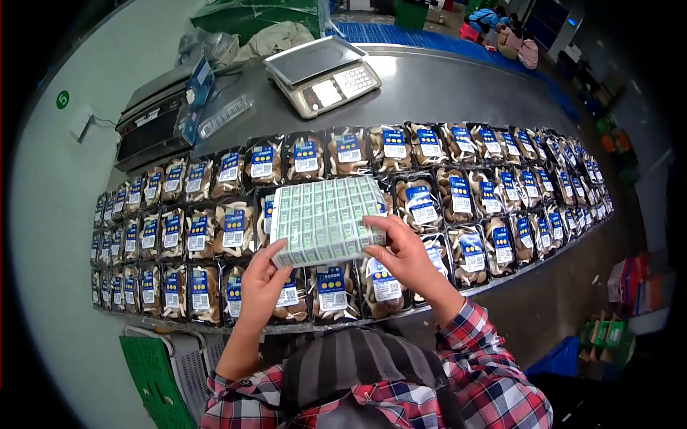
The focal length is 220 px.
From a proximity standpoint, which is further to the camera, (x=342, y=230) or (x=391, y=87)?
(x=391, y=87)

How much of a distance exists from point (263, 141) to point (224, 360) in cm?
56.9

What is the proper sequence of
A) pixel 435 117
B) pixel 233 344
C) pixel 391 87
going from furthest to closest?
1. pixel 391 87
2. pixel 435 117
3. pixel 233 344

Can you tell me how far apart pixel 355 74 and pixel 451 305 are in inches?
30.32

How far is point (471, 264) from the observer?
476 millimetres

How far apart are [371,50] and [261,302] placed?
3.439ft

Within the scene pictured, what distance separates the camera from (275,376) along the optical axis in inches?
7.85

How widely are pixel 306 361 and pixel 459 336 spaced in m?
0.230

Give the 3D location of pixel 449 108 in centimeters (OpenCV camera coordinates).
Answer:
(37.8, -39.9, 68.9)

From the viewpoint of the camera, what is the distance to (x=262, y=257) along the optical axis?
28.6 cm

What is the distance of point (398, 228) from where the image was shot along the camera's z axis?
0.285 m

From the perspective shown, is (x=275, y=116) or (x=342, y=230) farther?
(x=275, y=116)

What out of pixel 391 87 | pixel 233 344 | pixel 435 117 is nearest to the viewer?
pixel 233 344

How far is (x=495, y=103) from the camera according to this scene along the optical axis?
750 millimetres

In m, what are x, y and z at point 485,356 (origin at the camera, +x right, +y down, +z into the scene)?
(0.204, 0.210, 0.229)

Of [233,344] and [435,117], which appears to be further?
[435,117]

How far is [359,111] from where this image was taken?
0.689 meters

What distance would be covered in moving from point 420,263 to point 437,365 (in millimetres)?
141

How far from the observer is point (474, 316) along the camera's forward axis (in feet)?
0.890

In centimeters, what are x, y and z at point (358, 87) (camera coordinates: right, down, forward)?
(3.8, -45.6, 69.2)

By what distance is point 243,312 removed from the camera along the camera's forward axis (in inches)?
10.58

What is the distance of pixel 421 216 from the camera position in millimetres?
521

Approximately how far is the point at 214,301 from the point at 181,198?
341 mm
